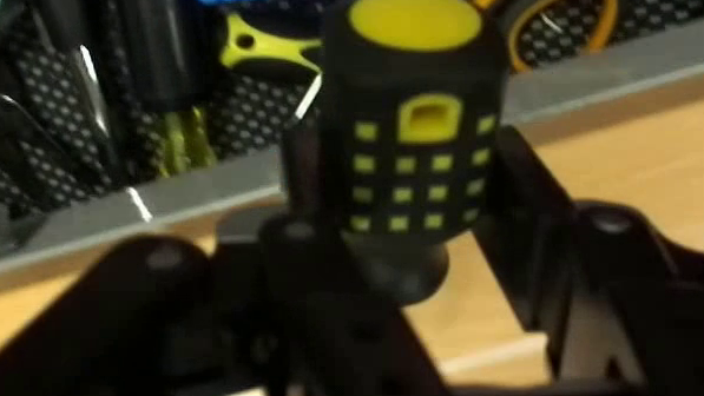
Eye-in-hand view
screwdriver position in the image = (x=410, y=124)
